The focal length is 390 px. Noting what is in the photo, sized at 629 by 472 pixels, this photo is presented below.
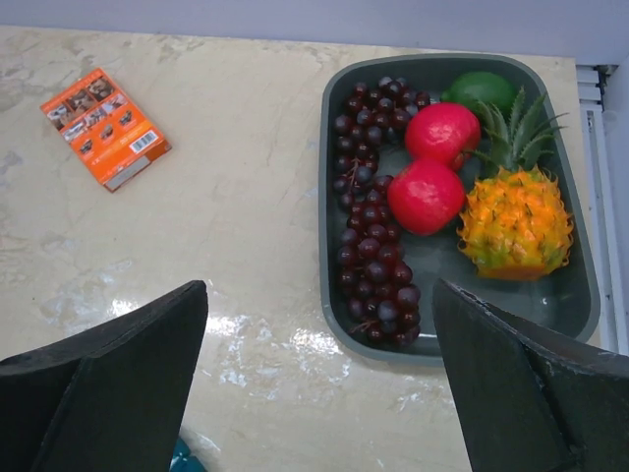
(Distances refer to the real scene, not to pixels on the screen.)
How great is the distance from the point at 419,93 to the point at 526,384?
17.85 inches

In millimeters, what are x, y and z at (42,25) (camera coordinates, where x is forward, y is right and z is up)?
(620, -453, 352)

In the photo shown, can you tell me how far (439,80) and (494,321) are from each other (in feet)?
1.466

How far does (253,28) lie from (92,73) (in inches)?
9.35

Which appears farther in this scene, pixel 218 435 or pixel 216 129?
pixel 216 129

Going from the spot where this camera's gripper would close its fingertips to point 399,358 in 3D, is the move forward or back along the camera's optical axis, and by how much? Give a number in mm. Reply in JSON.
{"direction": "forward", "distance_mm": 190}

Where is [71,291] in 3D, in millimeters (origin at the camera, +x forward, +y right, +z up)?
(453, -297, -59)

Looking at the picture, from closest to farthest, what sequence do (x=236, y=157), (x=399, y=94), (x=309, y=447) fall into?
(x=309, y=447)
(x=399, y=94)
(x=236, y=157)

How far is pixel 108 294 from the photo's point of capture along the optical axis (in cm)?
44.8

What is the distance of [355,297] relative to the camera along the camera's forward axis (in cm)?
38.6

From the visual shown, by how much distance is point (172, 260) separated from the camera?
0.458m

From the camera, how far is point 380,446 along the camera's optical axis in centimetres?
37.3

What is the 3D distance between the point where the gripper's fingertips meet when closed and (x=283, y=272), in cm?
29.7

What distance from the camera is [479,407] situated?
105mm

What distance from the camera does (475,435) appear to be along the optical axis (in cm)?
10.8

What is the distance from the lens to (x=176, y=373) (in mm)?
117

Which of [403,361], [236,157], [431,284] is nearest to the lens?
[403,361]

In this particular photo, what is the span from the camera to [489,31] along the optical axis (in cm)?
50.6

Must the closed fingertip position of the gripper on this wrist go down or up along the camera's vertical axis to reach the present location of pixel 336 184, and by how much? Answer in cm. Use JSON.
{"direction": "up", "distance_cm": 8.4}

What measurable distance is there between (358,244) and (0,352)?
0.421 metres

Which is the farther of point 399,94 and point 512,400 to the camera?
point 399,94

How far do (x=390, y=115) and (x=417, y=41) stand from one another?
17.0cm

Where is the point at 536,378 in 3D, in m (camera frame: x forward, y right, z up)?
(0.077, 0.043, -0.027)

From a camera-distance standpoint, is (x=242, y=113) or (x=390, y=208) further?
(x=242, y=113)

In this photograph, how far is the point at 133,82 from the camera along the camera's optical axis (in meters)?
0.565

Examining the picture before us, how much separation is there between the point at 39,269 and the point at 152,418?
472 mm

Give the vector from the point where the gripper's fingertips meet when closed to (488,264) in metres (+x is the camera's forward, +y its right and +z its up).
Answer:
(0.214, 0.159, -0.003)
